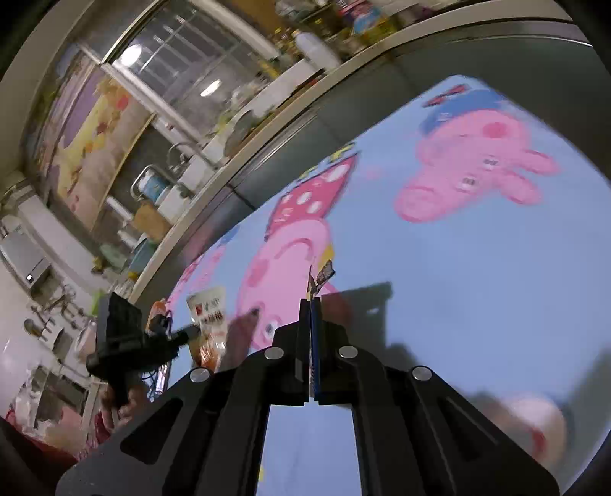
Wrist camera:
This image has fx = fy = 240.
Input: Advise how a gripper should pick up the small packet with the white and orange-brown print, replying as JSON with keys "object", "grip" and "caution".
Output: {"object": "small printed packet", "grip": "pinch it gently near the top edge", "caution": "avoid squeezing hard, as the packaging may crumple or burst"}
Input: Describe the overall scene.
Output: A black gripper reaches over a surface with a light blue cover printed with pink cartoon pigs, and a small packet sits on it. Another black device is held in a hand at the left. Behind is a cluttered kitchen counter with a faucet, a window and a colourful picture.
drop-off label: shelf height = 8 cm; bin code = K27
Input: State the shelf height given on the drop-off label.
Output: 8 cm
Input: Is the surface at 320,328 nearer to the point the photo was taken from than the cluttered kitchen counter @ 214,183?
Output: Yes
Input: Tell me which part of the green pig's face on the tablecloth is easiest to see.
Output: The cartoon pigs on the tablecloth are pink, not green, and their eyes and snouts are easy to see.
